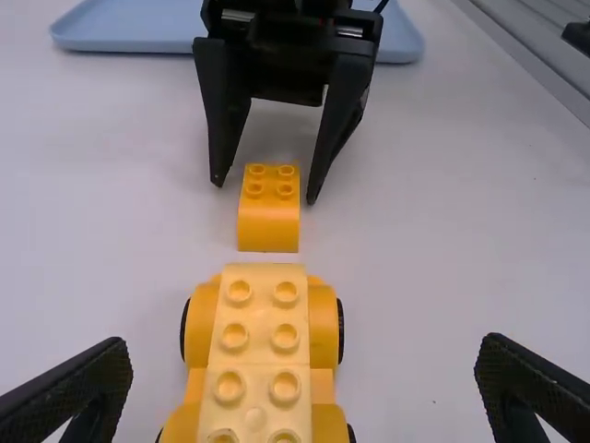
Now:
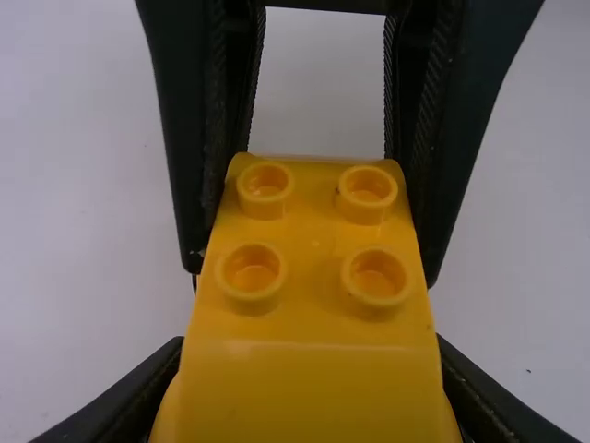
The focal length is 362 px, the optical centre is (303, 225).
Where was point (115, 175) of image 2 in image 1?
[134, 243]
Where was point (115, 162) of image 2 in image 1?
[134, 232]
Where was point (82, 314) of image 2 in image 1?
hidden
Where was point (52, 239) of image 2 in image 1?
[85, 295]
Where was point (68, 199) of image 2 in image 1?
[97, 262]
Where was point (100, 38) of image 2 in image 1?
[118, 121]
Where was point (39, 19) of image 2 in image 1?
[66, 102]
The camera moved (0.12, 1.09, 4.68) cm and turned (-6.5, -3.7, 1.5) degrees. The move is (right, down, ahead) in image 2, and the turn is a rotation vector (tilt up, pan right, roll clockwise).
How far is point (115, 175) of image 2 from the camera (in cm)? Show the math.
Same point in image 1: (134, 243)
Lens distortion: small
With the camera's turn undone = (134, 243) rotated by (6.5, 3.7, -1.5) degrees = (162, 206)
Disparity in x = 162 - 115 = 47 px
Pixels from centre = 162 - 303 = -141 px
Depth = (focal length * move right - pixels from centre * move ahead) / disparity = (362 * 0.12 - (-141) * 4.68) / 47 = (43.44 - (-659.88)) / 47 = 703.32 / 47 = 15.0 cm
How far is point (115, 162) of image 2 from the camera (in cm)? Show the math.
Same point in image 1: (134, 232)
Lens distortion: small
With the camera's turn undone = (134, 232) rotated by (6.5, 3.7, -1.5) degrees = (161, 195)
Disparity in x = 161 - 115 = 46 px
Pixels from centre = 161 - 303 = -142 px
Depth = (focal length * move right - pixels from centre * move ahead) / disparity = (362 * 0.12 - (-142) * 4.68) / 46 = (43.44 - (-664.56)) / 46 = 708 / 46 = 15.4 cm
